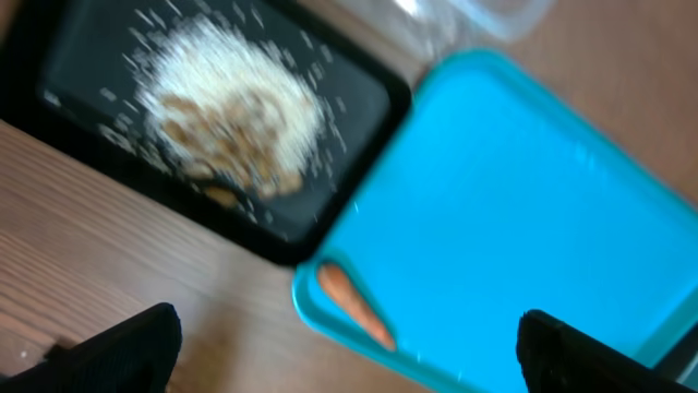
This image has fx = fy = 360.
Please identify which of pixel (x=169, y=78) and pixel (x=446, y=185) is nearest the camera.
A) pixel (x=446, y=185) B) pixel (x=169, y=78)
B
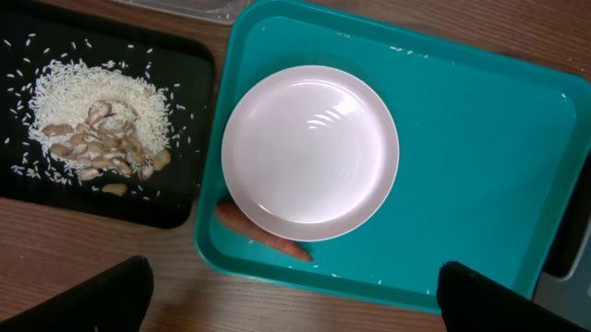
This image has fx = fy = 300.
Please identify which of pixel (x=226, y=140) and pixel (x=315, y=300) is nearest the camera.
A) pixel (x=226, y=140) B) pixel (x=315, y=300)
A
